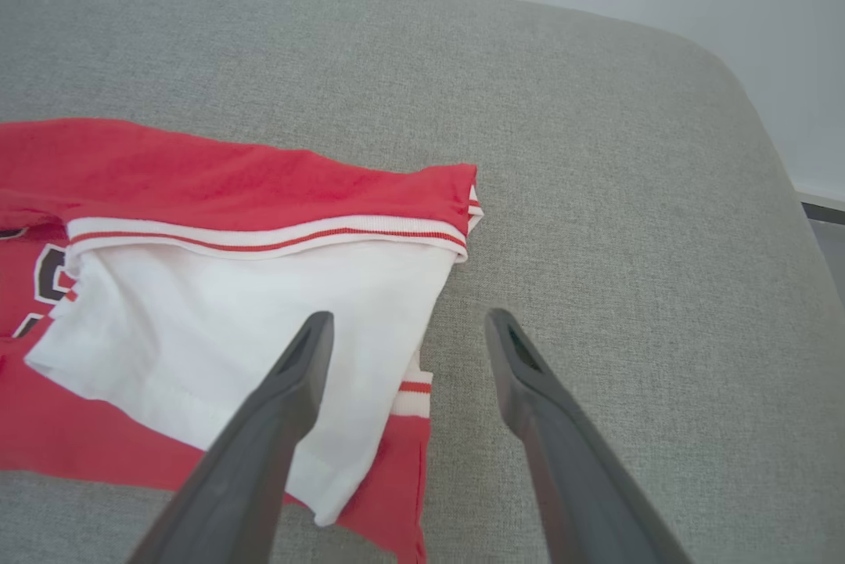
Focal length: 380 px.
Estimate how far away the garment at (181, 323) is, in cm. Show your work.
Real size ≈ 15.9 cm
Edge pixels: (161, 487), (204, 139)
Size in pixels = √((204 - 161)² + (487 - 139)²) = 351 px
Distance from the camera = focal length · real size / size in pixels = 380 · 15.9 / 351 = 17.2 cm
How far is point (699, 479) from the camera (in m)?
0.176
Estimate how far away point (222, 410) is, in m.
0.141
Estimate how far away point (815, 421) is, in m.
0.197
